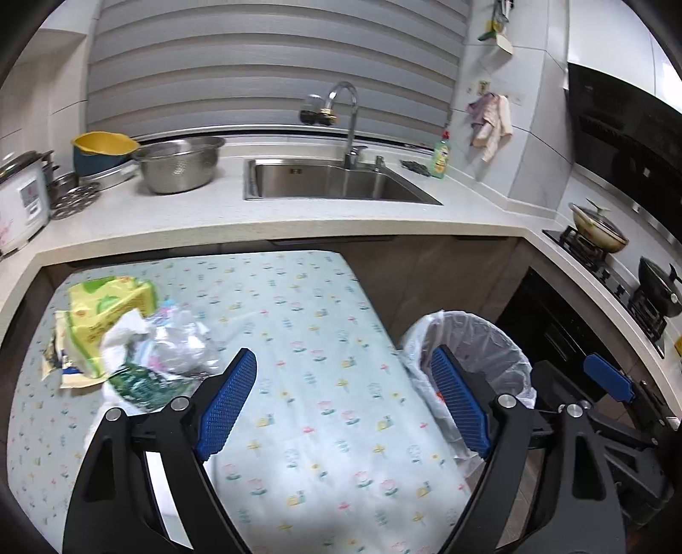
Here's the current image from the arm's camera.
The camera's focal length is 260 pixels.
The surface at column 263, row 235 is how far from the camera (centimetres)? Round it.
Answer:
50 cm.
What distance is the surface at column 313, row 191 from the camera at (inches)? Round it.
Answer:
39 in.
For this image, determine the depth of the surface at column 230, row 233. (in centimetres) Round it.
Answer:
48 cm.
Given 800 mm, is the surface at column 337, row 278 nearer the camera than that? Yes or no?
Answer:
Yes.
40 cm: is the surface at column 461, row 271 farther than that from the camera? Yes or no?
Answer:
Yes.
